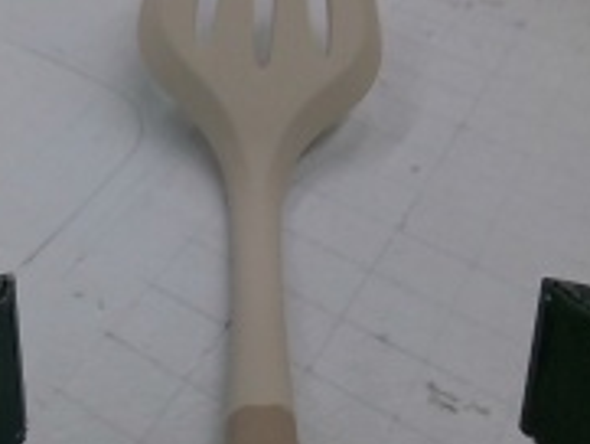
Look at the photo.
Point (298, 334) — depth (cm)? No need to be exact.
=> 18 cm
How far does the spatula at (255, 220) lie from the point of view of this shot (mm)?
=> 199 mm
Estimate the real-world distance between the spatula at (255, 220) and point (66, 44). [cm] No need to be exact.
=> 11 cm
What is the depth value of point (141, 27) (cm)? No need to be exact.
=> 23 cm
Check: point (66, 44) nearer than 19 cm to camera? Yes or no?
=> No
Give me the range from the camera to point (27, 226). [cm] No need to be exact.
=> 19 cm
